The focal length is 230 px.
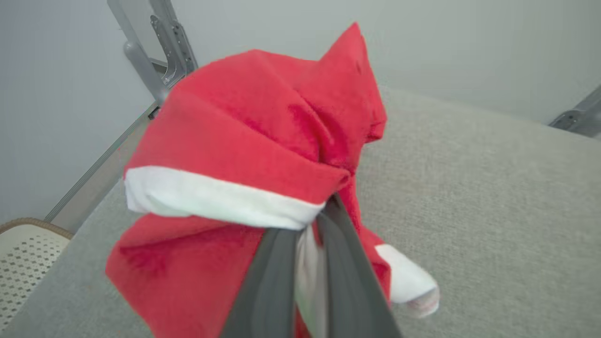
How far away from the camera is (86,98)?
1.483 ft

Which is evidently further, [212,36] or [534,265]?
[212,36]

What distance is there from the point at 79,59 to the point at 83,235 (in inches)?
17.34

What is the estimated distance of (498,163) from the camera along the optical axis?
188 mm

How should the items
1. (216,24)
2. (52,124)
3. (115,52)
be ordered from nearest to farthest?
(52,124)
(115,52)
(216,24)

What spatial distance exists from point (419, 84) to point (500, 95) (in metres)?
0.167

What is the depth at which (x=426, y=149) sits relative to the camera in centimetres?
19.6

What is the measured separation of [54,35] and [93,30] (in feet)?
0.220

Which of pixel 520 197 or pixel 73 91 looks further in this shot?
pixel 73 91

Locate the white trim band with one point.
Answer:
[211,197]

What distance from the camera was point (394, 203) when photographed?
6.53 inches

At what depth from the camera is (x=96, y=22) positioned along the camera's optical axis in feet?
1.372

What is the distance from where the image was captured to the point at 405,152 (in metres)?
0.193

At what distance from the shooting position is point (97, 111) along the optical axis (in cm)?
48.2

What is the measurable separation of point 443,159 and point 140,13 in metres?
0.656

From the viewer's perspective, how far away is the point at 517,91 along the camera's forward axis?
461 millimetres

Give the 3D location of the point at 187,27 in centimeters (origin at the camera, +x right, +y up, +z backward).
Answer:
(-31.2, 37.1, -62.2)

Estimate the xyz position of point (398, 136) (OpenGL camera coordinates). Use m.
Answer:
(0.087, 0.022, -0.203)
